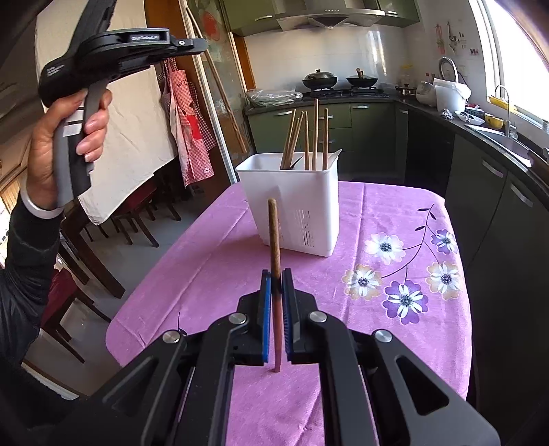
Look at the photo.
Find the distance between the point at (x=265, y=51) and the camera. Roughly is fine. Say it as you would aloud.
sixty-four inches

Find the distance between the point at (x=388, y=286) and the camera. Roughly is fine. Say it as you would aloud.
eleven inches

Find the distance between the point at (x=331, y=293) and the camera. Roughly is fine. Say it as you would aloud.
eleven inches

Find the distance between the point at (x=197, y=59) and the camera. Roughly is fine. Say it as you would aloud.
thirty-six inches

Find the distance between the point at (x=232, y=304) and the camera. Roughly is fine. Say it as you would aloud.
twelve inches

